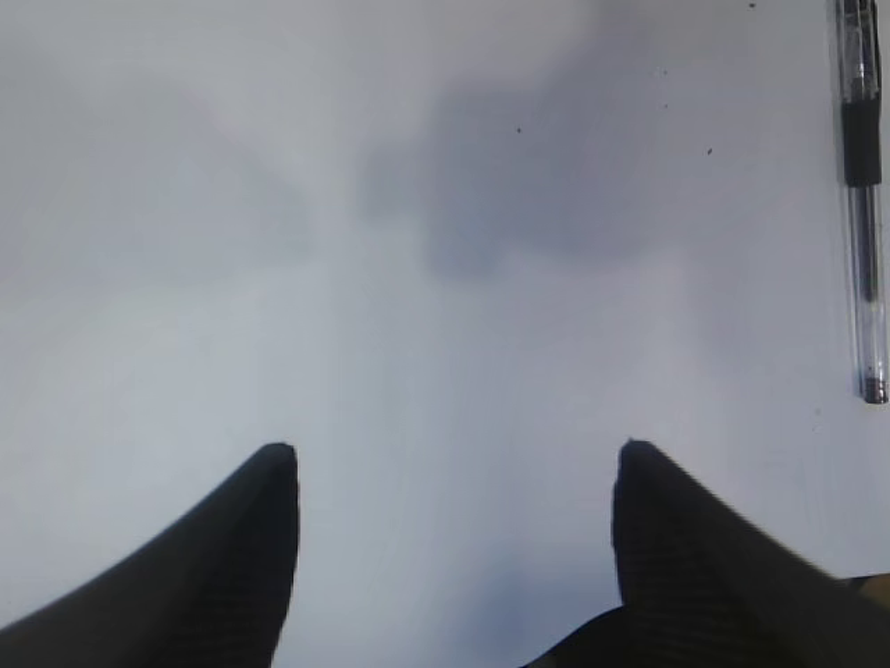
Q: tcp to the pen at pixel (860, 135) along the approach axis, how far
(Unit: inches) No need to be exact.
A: The pen at pixel (860, 135): 6in.
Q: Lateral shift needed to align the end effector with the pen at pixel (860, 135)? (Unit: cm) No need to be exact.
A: That's 15cm to the right.
